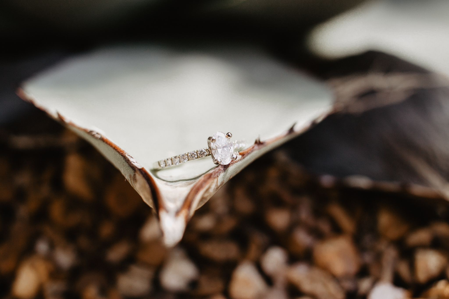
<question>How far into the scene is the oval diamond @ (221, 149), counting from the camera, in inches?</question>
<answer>2.8</answer>
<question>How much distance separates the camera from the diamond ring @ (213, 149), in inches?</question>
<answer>2.9</answer>
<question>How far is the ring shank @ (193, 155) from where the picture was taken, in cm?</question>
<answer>7.6</answer>
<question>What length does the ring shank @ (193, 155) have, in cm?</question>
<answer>2.1</answer>
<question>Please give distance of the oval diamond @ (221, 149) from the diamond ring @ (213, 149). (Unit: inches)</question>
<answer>0.1</answer>
